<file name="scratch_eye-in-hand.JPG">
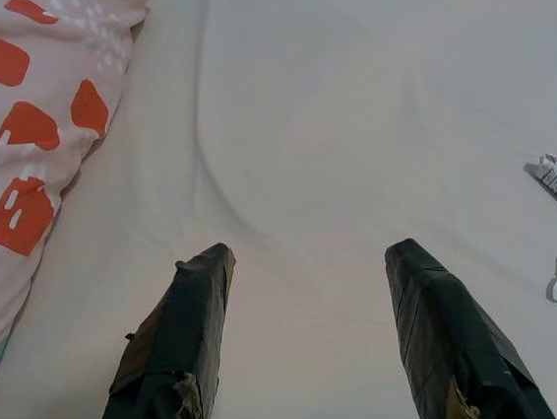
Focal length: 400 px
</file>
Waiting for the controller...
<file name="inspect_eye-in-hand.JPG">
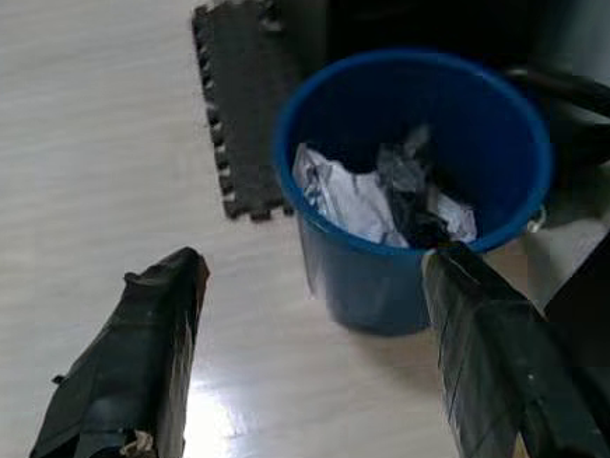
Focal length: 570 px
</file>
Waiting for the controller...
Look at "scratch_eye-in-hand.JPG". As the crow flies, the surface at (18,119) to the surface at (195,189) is 16.4 centimetres.
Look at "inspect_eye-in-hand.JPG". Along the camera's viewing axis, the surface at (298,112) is 66.1 centimetres out.
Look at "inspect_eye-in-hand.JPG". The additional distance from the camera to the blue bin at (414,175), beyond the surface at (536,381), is 64.9 centimetres.
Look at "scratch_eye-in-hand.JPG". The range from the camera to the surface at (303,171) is 42.6 centimetres.
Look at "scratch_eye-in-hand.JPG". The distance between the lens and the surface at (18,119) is 32.8 centimetres.
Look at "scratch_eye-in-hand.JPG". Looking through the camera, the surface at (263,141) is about 44.8 centimetres away.
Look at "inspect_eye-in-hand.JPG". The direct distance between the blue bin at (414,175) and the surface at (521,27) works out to 30.2 centimetres.
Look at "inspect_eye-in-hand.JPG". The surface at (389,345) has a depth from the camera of 78.9 centimetres.
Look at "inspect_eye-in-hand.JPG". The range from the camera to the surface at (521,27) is 82.6 centimetres.
